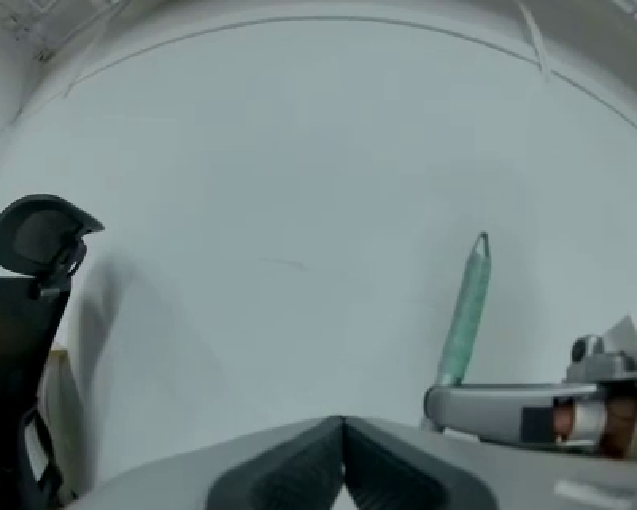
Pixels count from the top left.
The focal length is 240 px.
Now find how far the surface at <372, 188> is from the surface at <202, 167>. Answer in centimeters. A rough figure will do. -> Best guess: 45 cm.
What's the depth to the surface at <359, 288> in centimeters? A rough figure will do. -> Approximately 48 cm.
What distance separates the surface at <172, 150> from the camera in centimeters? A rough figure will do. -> Maybe 67 cm.
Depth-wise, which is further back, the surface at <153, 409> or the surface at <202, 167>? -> The surface at <202, 167>, by depth.
